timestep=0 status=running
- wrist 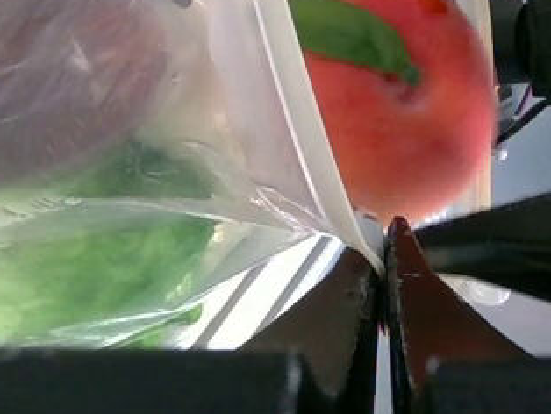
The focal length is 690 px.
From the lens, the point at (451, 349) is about 80 millimeters away.
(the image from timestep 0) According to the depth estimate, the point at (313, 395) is 43 millimeters from the camera.
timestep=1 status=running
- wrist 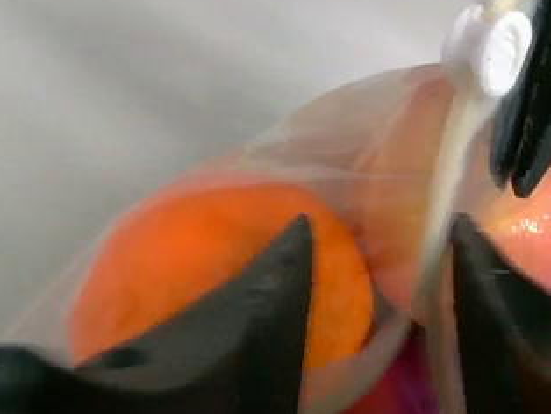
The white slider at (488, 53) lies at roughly 120 millimeters from the camera.
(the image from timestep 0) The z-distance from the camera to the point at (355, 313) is 94 millimeters.
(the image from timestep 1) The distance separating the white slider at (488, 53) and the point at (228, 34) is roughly 271 millimeters.
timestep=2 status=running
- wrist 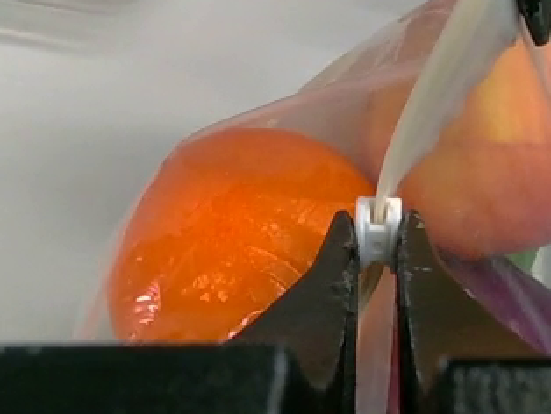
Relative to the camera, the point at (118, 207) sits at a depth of 397 millimeters.
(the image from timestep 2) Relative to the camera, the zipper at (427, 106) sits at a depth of 130 millimeters.
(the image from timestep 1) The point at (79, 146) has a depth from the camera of 338 millimeters.
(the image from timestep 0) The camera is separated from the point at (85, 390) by 37 millimeters.
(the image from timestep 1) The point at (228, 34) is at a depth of 375 millimeters.
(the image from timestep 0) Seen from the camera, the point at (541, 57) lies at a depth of 448 millimeters.
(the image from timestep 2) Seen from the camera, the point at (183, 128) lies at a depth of 423 millimeters.
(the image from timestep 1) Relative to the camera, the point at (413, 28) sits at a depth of 413 millimeters.
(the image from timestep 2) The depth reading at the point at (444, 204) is 165 millimeters.
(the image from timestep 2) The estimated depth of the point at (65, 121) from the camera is 422 millimeters.
